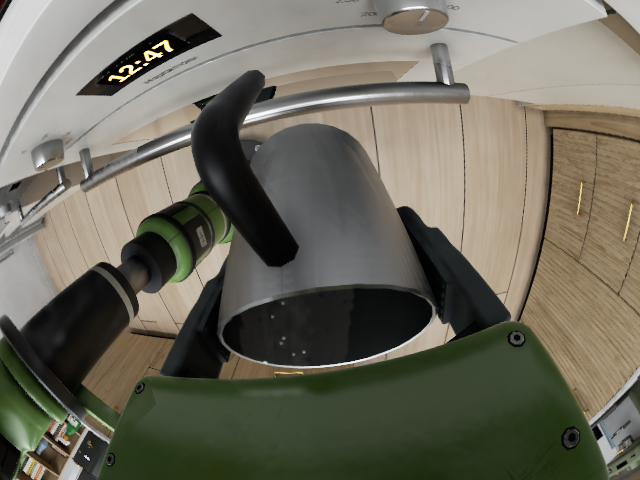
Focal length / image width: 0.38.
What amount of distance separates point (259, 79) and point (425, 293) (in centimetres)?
10.3

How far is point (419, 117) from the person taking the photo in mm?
804

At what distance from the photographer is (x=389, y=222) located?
88 millimetres

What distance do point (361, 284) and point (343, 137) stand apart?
103mm

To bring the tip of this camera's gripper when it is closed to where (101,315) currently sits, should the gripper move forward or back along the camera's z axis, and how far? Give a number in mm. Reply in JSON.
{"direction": "forward", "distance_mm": 76}

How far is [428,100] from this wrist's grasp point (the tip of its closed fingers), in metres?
0.162

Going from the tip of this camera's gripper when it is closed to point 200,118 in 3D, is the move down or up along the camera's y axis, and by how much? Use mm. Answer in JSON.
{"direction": "up", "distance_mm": 28}

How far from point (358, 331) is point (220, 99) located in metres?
0.134

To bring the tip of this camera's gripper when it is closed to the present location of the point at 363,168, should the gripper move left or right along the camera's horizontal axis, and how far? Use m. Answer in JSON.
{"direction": "right", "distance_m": 0.021}

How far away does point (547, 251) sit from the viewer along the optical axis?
0.847 meters

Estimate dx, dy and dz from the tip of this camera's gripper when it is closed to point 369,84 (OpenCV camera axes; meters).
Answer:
(0.042, -0.135, 0.030)

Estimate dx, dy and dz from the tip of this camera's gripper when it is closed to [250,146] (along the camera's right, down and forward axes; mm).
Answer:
(-264, -356, 703)

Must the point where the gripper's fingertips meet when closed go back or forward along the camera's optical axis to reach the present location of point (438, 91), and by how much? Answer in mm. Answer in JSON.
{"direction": "forward", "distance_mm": 22}

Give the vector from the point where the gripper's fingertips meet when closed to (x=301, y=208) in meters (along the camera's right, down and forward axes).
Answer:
(-0.007, -0.012, -0.063)

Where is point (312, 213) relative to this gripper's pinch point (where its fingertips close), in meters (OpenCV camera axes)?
(-0.003, -0.010, -0.065)

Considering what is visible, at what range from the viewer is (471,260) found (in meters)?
1.035

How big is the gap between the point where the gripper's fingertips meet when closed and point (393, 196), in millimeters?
867

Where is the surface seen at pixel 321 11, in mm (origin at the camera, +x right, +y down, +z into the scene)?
(1, -140, 102)

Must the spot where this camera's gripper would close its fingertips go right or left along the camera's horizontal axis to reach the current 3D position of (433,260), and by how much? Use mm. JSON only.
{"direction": "right", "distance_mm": 43}

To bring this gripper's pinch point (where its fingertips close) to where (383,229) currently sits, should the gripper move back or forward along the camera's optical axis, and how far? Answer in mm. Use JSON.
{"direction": "back", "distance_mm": 64}
